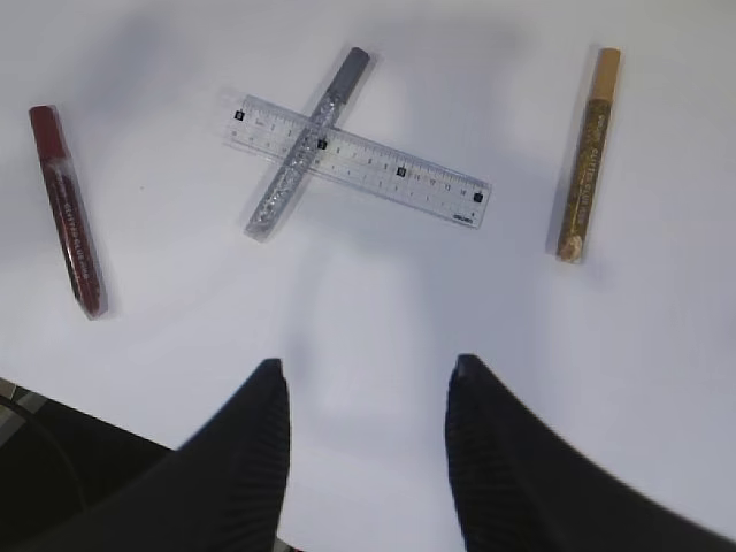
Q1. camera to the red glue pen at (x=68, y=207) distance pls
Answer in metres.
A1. 0.335 metres.

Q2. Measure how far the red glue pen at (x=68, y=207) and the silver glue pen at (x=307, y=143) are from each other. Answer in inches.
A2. 5.7 inches.

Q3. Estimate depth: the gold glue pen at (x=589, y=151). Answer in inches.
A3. 13.3 inches.

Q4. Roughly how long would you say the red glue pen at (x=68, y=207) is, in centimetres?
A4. 13.0 centimetres.

